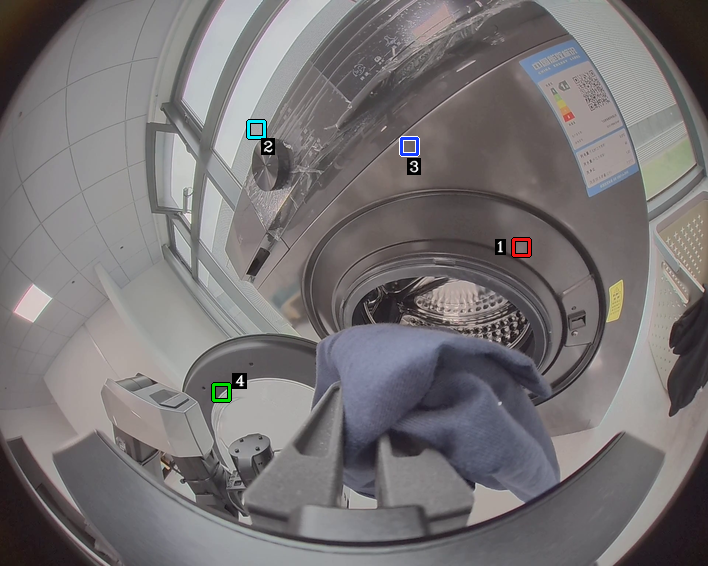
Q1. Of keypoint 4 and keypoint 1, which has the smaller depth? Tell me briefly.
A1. Keypoint 1 is closer to the camera.

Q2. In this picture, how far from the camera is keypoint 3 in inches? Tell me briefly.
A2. I'd estimate 5.0 inches.

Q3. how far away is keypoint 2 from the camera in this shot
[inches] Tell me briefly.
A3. 37.8 inches.

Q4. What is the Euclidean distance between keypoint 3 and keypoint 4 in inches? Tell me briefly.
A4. Around 19.4 inches, point to point.

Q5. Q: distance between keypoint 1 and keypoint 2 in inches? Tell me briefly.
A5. Estimated: 59.1 inches.

